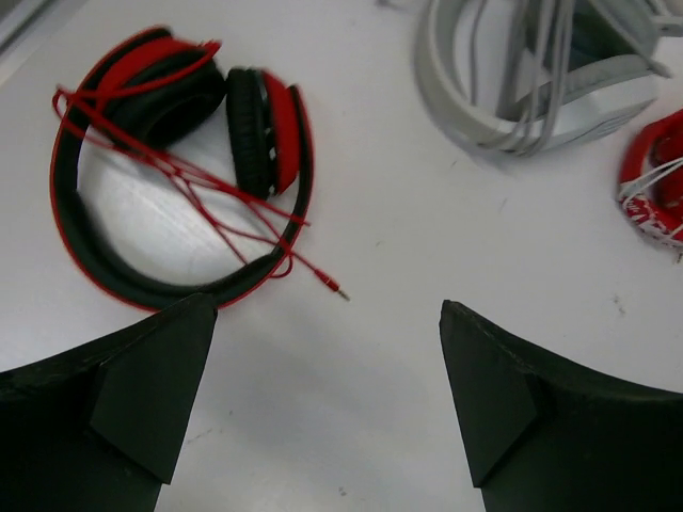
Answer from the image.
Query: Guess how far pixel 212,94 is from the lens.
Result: Approximately 0.270m.
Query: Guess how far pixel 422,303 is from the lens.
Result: Approximately 0.375m.
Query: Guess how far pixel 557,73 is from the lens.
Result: Approximately 0.327m.
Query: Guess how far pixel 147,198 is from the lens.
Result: Approximately 0.314m.
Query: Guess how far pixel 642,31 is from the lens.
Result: Approximately 0.332m.
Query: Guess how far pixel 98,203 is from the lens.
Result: Approximately 0.305m.
